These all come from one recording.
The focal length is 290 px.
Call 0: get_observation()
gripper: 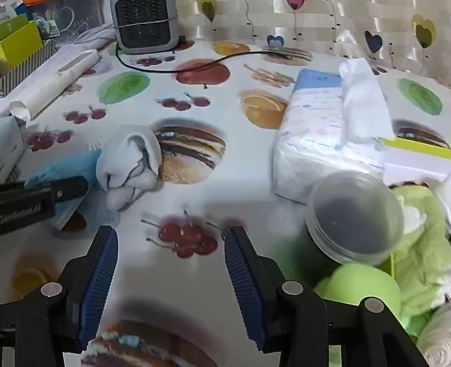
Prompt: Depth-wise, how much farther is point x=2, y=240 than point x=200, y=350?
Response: 0.045 m

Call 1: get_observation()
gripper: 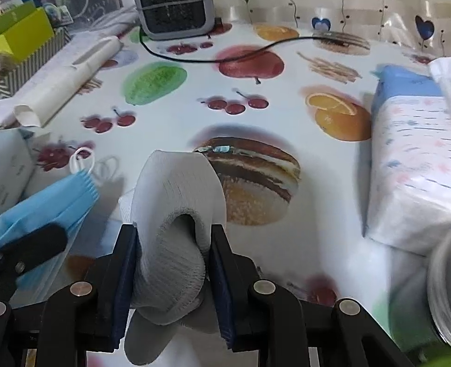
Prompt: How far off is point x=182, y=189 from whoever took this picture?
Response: 0.113 m

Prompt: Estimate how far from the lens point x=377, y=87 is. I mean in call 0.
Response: 0.223 m

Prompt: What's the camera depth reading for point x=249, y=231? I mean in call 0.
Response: 0.232 m

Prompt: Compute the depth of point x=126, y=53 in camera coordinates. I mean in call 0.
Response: 0.492 m

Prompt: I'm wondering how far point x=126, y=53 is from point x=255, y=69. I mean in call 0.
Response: 0.258 m

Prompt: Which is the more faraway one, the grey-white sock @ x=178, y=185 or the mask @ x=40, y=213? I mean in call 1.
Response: the mask

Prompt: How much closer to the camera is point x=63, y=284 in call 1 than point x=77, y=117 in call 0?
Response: 0.175 m

